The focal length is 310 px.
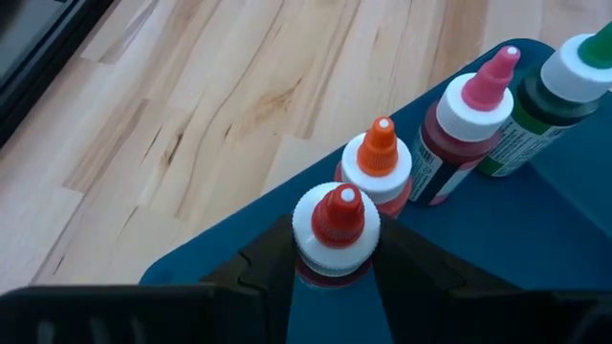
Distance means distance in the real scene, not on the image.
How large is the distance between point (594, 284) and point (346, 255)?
7.42 inches

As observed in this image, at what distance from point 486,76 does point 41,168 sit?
31.3 centimetres

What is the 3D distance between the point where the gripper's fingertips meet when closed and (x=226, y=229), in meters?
0.067

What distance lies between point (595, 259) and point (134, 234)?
0.302 meters

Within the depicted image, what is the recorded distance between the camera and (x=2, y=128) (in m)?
0.258

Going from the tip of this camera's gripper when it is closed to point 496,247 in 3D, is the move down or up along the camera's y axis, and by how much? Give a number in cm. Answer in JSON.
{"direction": "down", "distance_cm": 2.7}

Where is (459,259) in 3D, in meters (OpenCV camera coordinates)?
(0.034, 0.019, 0.070)

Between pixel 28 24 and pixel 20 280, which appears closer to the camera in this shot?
pixel 20 280

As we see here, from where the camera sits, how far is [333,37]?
0.277m

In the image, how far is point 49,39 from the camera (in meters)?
0.283

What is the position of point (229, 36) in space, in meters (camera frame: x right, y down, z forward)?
(-0.074, -0.129, 0.288)

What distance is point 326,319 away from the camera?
188 millimetres

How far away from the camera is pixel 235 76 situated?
268 mm

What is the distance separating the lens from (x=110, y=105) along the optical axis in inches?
10.53

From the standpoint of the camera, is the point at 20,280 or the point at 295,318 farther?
the point at 20,280

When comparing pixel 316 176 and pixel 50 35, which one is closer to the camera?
pixel 316 176

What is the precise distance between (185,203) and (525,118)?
0.217m

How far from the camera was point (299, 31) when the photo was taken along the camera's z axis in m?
0.283

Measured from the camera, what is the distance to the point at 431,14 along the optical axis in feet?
0.909

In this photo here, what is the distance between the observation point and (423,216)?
0.207 metres

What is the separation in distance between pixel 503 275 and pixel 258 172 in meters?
0.175

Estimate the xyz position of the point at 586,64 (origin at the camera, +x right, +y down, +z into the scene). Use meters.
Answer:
(0.117, -0.046, 0.128)

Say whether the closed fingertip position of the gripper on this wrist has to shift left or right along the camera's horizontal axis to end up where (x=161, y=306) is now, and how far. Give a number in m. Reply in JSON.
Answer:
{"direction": "left", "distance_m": 0.027}

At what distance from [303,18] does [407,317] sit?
0.282 metres

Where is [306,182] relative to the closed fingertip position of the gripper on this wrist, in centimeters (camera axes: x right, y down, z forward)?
(-1.1, -1.5, 5.0)

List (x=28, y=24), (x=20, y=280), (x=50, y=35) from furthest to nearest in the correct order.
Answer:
(x=28, y=24) → (x=50, y=35) → (x=20, y=280)

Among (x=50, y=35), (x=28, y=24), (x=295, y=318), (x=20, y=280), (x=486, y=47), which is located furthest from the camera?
(x=28, y=24)
